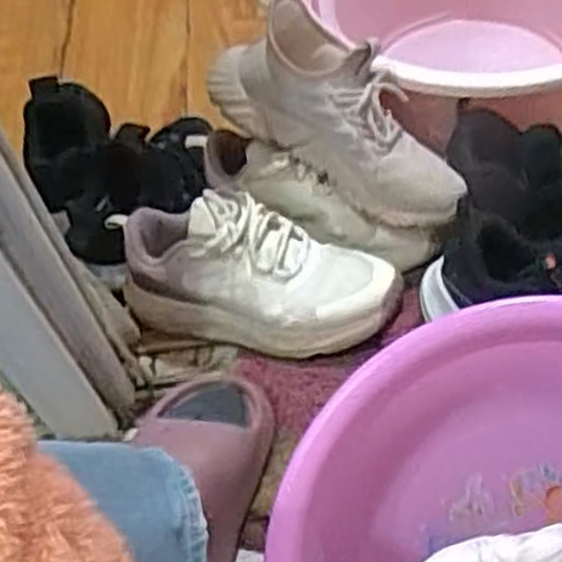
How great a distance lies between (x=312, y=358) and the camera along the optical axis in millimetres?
750

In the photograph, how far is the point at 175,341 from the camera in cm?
81.0

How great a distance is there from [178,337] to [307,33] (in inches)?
11.53

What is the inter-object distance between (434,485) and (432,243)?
0.240 metres

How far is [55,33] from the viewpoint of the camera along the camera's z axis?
1.143m

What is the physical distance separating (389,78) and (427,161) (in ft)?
0.249

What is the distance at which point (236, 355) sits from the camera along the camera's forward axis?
0.790m

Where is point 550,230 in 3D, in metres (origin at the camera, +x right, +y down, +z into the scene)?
(0.234, -0.044, 0.742)

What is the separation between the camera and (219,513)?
0.672 m

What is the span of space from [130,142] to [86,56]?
0.279 meters

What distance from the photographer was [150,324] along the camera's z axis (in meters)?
0.811

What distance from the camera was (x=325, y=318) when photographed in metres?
0.735

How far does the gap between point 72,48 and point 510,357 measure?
0.751 metres

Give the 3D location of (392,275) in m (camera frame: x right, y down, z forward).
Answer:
(0.096, -0.004, 0.744)

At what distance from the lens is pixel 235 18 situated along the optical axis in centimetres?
110.1

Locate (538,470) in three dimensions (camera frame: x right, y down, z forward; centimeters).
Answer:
(18.4, 13.5, 59.9)

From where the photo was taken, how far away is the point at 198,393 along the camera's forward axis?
73.6cm
